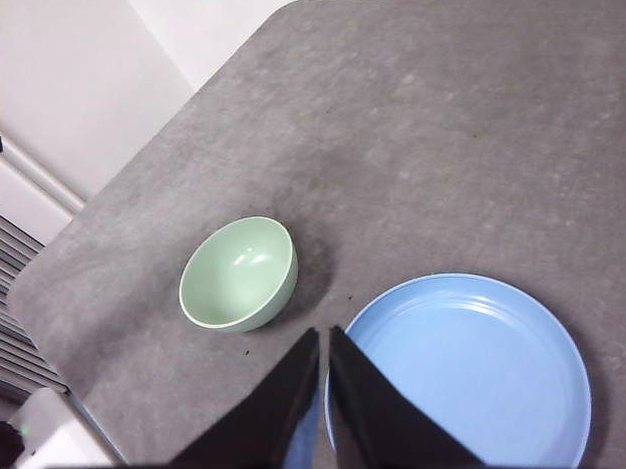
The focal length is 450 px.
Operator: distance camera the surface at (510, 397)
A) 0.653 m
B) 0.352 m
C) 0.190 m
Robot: B)
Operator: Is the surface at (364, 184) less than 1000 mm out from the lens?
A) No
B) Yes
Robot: B)
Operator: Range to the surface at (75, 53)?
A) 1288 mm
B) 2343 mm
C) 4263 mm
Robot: A)
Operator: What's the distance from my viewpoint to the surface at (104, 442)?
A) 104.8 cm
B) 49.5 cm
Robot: B)
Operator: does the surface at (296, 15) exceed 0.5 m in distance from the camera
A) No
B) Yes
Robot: B)
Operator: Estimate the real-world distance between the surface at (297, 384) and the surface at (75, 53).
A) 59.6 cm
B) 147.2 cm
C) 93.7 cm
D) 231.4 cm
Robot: B)
